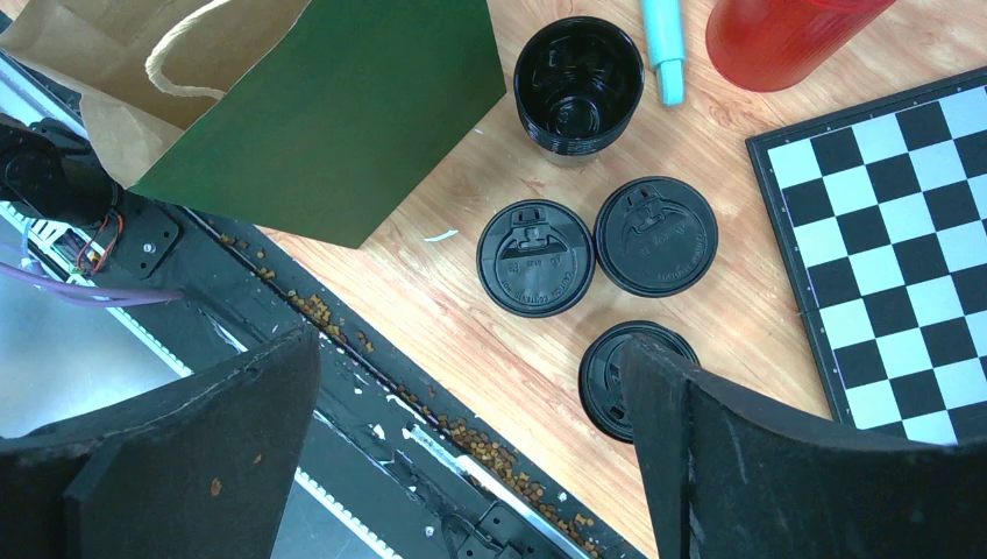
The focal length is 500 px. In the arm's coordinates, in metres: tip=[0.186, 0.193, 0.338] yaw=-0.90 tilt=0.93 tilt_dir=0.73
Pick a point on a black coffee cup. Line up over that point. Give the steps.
Black coffee cup: at (581, 64)
Going straight down, the gripper lands at: (510, 317)
Offset right in the picture: about 0.056 m
Offset up in the picture: about 0.197 m
Picture right, in the arm's axes = (cos(yaw), sin(yaw)) = (cos(-0.90), sin(-0.90)) = (0.622, -0.783)
Picture up, in the arm's axes = (-sin(yaw), cos(yaw)) = (0.783, 0.622)
Move = offset right * picture right + offset up * picture up = 0.056 * (0.622, -0.783) + 0.197 * (0.783, 0.622) = (0.189, 0.079) m
New position = tip + move = (0.186, 0.193) + (0.189, 0.079) = (0.375, 0.272) m
Length of the move = sqrt(0.189^2 + 0.079^2) = 0.205 m
Lined up to begin with (within 0.02 m)? 0.205 >= 0.02, so no
